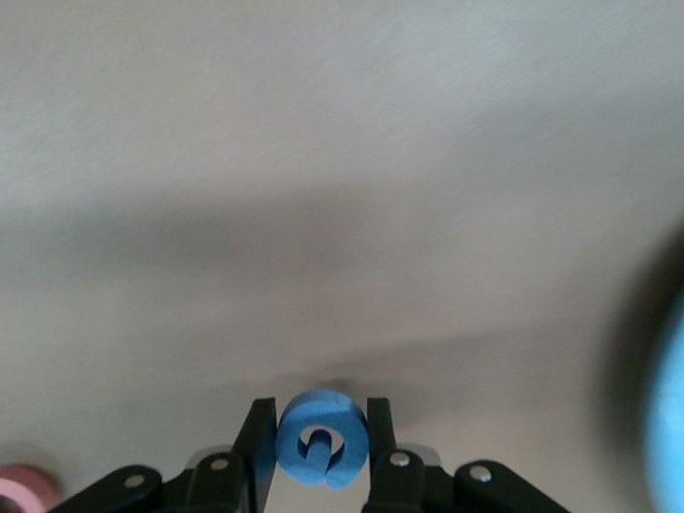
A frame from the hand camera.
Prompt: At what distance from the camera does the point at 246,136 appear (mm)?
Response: Depth: 160 mm.

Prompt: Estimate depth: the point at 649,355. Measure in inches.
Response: Its depth is about 7.1 in.

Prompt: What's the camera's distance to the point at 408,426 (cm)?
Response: Approximately 18.8 cm.

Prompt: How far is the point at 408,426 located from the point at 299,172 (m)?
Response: Looks like 0.110 m.

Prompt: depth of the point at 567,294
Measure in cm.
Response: Approximately 17.5 cm.

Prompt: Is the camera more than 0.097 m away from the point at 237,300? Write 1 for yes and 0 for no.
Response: 1

